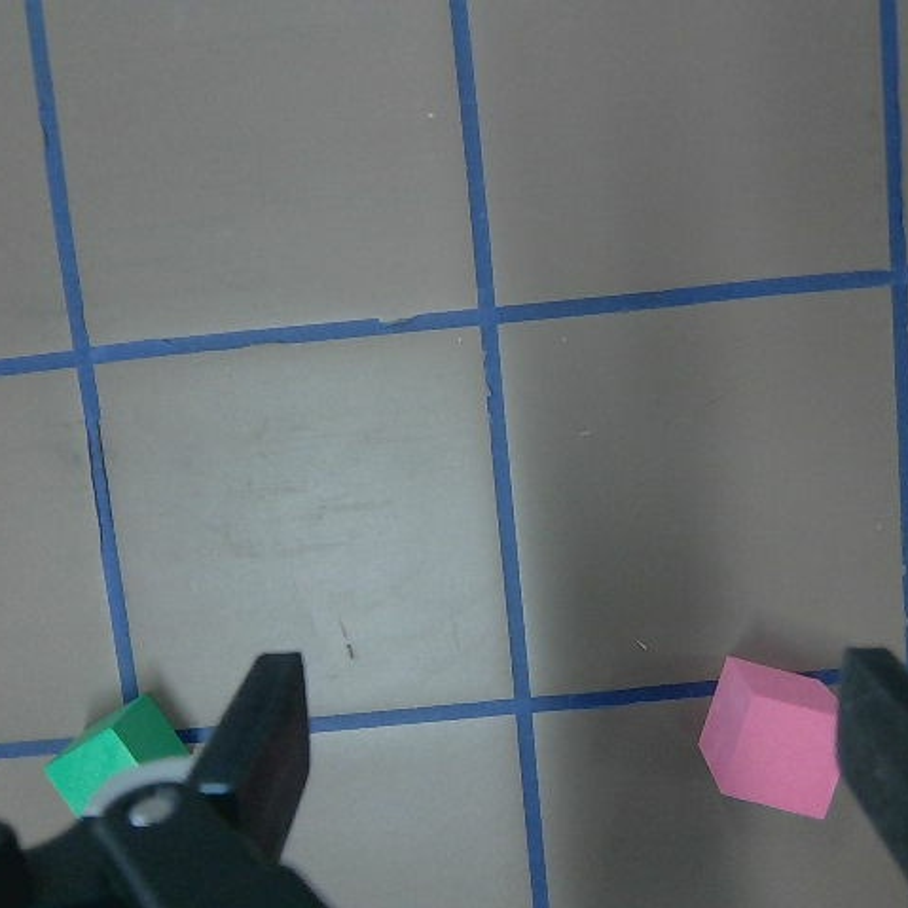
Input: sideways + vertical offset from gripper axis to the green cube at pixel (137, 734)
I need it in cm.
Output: left by 23.2 cm, down by 19.3 cm
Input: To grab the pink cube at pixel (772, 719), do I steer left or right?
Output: right
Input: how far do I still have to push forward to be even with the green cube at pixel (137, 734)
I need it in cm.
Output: about 31.1 cm
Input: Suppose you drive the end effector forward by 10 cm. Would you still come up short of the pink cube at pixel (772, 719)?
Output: yes
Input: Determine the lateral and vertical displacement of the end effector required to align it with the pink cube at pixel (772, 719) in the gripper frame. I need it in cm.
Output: right by 12.2 cm, down by 16.4 cm
